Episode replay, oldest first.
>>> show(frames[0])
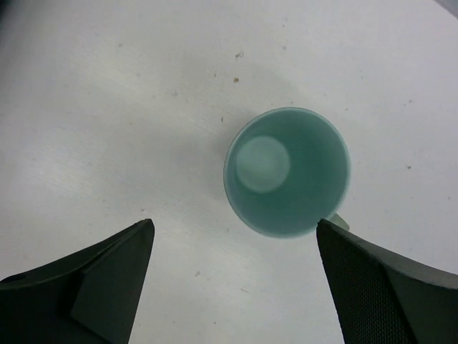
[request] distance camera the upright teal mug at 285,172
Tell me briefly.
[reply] 314 millimeters, roughly.
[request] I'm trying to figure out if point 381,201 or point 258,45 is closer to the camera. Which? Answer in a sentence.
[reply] I'd say point 258,45.
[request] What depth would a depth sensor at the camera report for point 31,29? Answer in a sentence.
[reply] It's roughly 274 millimeters from the lens.
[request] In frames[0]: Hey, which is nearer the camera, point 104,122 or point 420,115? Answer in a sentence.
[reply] That would be point 104,122.
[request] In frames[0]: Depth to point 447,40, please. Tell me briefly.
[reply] Maybe 339 millimeters.
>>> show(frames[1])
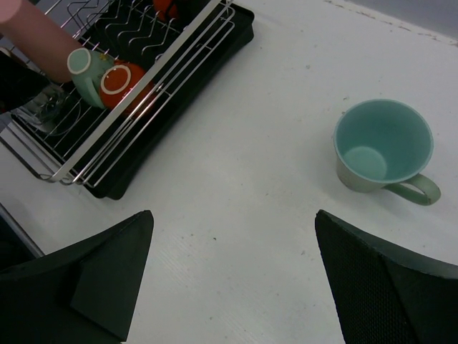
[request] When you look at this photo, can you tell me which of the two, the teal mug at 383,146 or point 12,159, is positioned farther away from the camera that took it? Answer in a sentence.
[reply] My answer is point 12,159.
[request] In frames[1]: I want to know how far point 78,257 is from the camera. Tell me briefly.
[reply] Roughly 83 millimeters.
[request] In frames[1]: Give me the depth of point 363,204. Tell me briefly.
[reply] 406 millimeters.
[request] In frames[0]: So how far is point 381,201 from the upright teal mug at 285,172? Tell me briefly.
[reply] 146 millimeters
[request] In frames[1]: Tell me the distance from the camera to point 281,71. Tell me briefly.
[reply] Somewhere near 501 millimeters.
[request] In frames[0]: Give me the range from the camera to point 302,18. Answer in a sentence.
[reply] It's about 310 millimeters away.
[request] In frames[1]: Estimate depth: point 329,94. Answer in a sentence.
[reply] Its depth is about 470 millimeters.
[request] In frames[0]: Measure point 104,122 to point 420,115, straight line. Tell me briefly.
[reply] Best guess: 377 millimeters.
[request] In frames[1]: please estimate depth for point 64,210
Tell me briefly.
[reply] Roughly 503 millimeters from the viewpoint.
